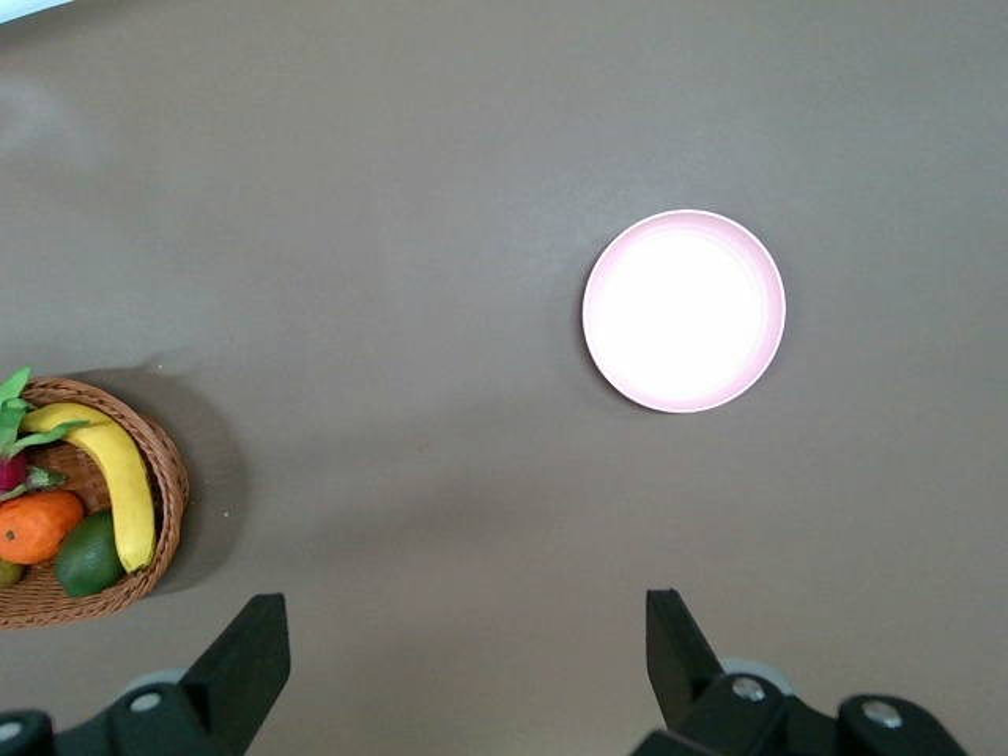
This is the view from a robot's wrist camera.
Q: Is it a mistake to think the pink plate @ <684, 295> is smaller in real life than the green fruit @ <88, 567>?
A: Yes
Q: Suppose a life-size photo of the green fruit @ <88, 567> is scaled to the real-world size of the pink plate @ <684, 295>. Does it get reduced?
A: No
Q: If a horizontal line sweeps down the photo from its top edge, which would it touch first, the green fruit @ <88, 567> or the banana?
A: The banana
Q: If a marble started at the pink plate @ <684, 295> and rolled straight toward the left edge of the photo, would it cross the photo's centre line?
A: Yes
